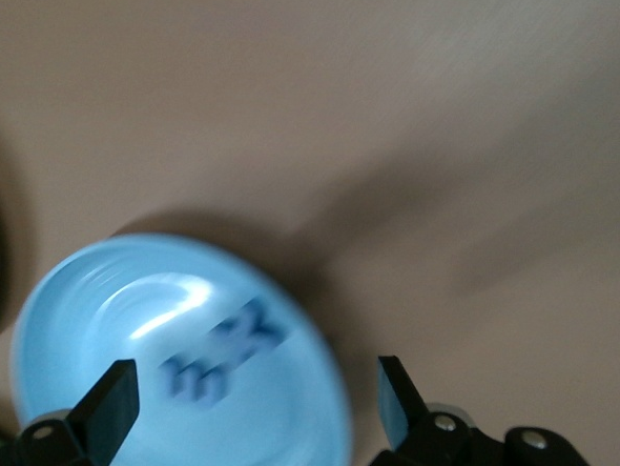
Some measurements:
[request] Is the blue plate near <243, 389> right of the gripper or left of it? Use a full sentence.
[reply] To center on the blue plate near <243, 389>, the arm must translate left.
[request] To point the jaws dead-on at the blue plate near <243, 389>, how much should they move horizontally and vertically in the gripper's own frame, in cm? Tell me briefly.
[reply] It's 1.3cm left and 4.5cm down.
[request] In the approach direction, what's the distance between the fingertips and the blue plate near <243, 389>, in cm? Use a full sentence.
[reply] In the gripper's forward direction, the gap from the tips to the blue plate near <243, 389> measures 5.9cm.
